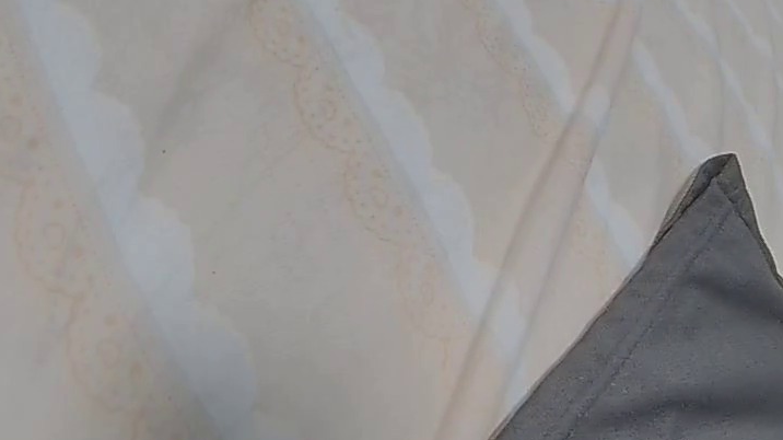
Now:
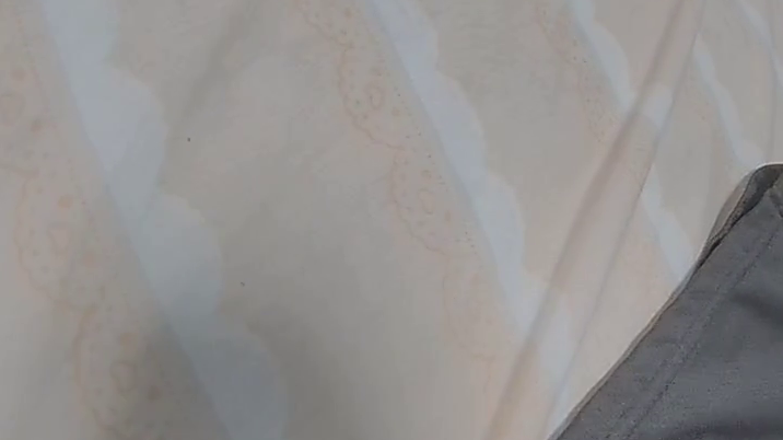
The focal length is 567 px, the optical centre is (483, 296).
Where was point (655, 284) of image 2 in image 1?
[608, 269]
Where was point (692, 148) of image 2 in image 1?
[638, 144]
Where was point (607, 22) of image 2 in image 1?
[546, 35]
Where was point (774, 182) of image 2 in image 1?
[721, 170]
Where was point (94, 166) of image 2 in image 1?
[82, 175]
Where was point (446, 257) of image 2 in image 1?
[399, 247]
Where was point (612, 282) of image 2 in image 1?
[564, 268]
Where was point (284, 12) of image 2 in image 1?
[244, 41]
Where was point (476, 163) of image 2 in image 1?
[424, 164]
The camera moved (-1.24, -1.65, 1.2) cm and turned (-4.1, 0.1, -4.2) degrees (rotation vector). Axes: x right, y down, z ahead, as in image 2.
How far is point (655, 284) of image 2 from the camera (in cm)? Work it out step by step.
Same point in image 1: (608, 269)
Lens distortion: small
With the camera's turn undone = (608, 269) rotated by (4.1, -0.1, 4.2) degrees = (611, 237)
Disparity in y = 237 - 284 = -47 px
Pixels from centre = 237 - 296 = -59 px
Depth = (focal length * move down - pixels from centre * move ahead) / disparity = (567 * (-1.65) - (-59) * 1.2) / (-47) = (-935.55 - (-70.8)) / (-47) = -864.75 / (-47) = 18.4 cm
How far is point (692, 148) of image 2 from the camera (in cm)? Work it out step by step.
Same point in image 1: (638, 144)
Lens distortion: too large to triangulate
Depth: about 20.9 cm
